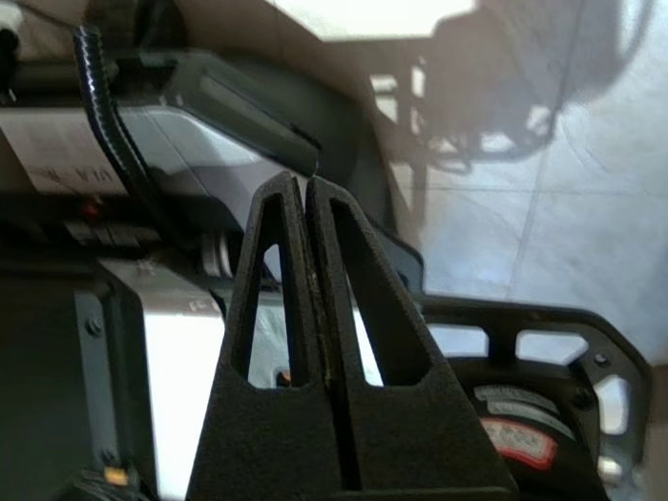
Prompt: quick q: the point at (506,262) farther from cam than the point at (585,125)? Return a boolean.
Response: true

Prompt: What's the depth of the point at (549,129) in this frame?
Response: 69.2 centimeters

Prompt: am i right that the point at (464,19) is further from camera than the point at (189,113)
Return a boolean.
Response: true

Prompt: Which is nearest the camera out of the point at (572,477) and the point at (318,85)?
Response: the point at (572,477)

